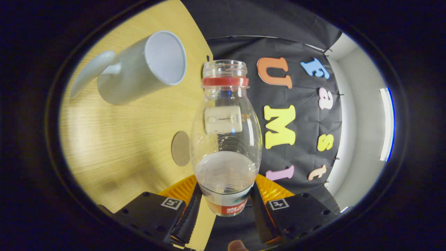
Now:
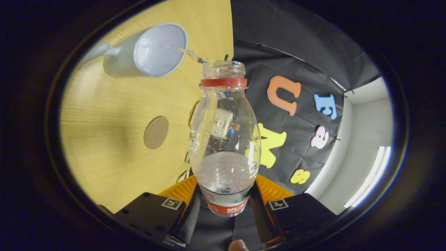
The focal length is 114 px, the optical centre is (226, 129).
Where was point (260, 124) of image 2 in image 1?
[267, 106]
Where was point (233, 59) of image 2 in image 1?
[214, 58]
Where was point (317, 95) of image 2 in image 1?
[303, 62]
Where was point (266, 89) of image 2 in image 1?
[257, 73]
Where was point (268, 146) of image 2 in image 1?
[283, 123]
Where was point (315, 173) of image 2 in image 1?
[338, 134]
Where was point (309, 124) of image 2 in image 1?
[310, 89]
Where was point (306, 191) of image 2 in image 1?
[337, 154]
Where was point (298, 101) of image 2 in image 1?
[289, 74]
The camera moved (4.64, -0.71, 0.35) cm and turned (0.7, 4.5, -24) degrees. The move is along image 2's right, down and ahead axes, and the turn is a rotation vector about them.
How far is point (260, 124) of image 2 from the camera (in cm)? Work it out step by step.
Match in image 1: (267, 106)
Lens distortion: too large to triangulate
Depth ≈ 82.8 cm
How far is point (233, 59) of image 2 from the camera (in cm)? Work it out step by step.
Match in image 1: (214, 58)
Lens distortion: too large to triangulate
Depth ≈ 76.0 cm
